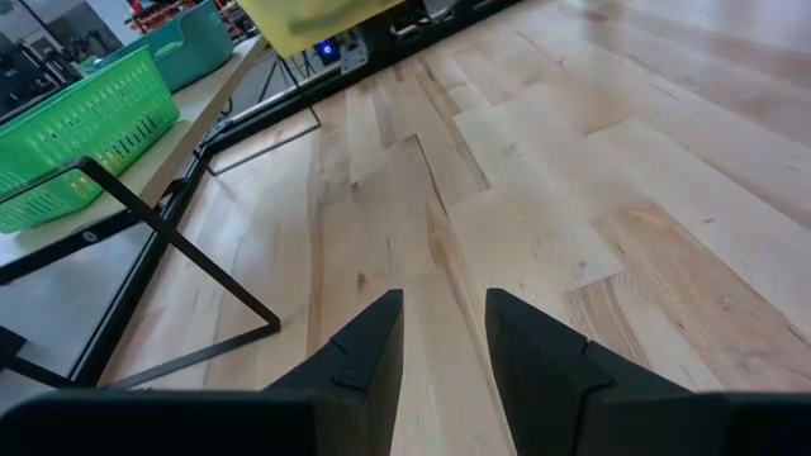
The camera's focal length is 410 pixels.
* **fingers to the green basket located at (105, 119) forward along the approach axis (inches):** 7.6
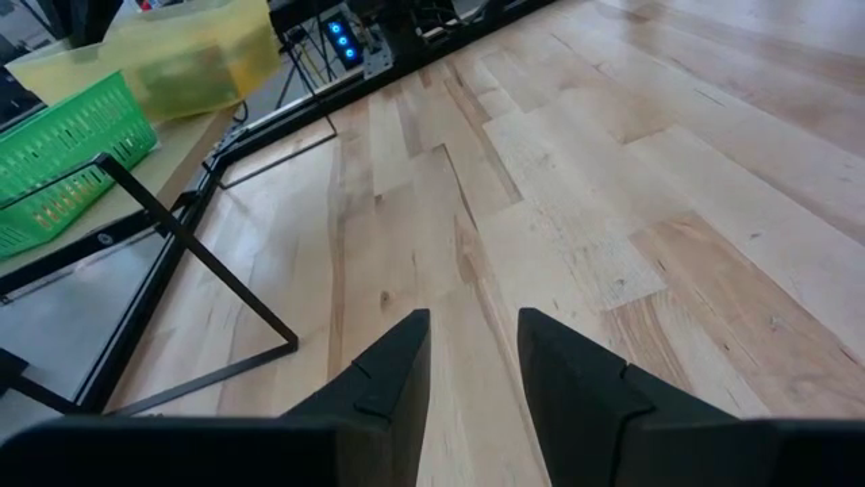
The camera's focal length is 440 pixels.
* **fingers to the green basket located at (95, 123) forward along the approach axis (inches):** 7.5
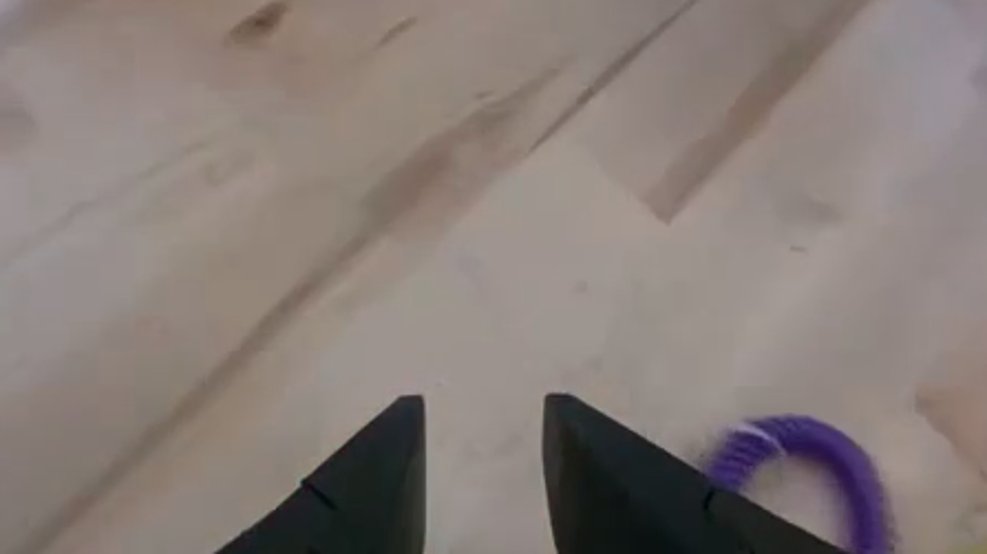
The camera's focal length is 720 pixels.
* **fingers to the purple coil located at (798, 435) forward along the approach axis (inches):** 3.1
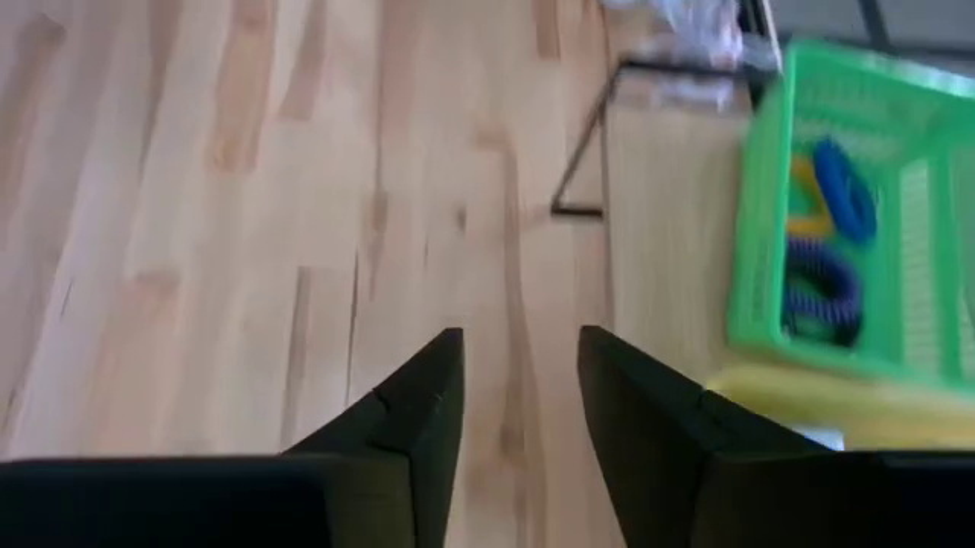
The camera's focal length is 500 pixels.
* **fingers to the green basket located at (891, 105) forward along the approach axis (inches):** 6.5
